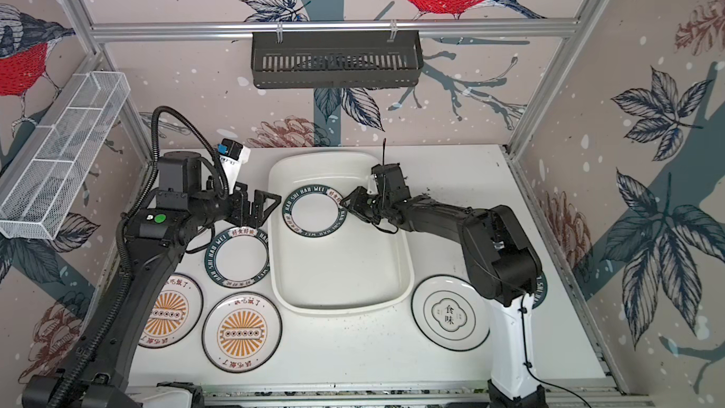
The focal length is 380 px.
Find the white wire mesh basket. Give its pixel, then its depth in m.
(39, 202), 0.718 m
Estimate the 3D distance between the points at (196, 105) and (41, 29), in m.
0.40
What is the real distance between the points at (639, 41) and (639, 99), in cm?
11.7
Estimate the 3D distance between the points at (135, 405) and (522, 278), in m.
0.55
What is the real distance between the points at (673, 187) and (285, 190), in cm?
84.0
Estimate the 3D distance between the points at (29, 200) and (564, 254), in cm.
126.0
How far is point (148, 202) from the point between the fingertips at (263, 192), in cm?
23.8
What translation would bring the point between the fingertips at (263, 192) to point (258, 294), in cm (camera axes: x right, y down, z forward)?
-3.0, 24.7, 14.7
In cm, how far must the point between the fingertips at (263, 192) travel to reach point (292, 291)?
29.1
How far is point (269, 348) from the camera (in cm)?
83.6
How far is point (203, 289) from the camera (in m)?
0.93
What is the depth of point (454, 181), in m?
1.19
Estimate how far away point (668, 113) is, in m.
0.70
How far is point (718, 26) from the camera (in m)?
0.61
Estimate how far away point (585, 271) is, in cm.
95.5
